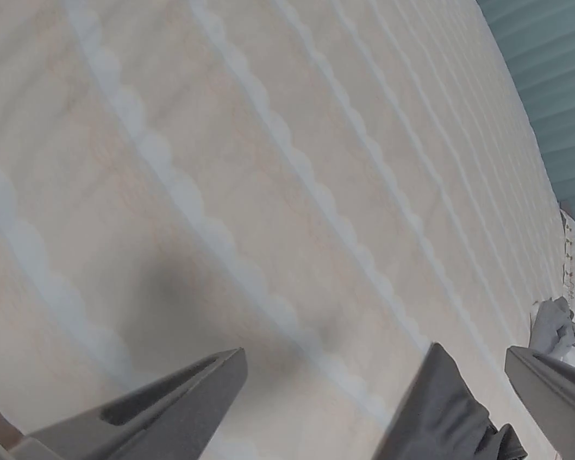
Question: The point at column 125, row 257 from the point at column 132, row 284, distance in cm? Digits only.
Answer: 1.3

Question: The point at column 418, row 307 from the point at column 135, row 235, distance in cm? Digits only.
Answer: 22.8

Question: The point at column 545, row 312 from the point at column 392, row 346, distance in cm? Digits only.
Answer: 51.3

